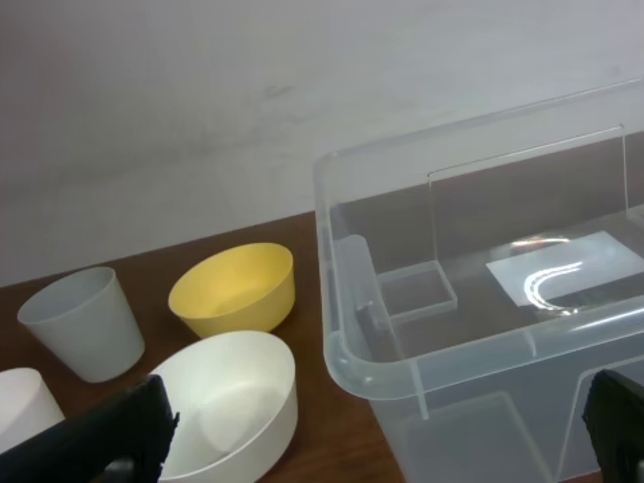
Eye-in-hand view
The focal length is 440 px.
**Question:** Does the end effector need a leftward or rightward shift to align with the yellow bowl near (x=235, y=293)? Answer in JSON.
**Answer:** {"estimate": "left"}

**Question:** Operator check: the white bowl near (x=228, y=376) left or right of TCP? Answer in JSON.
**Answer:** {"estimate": "left"}

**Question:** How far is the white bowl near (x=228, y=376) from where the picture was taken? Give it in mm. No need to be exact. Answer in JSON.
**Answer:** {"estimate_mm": 339}

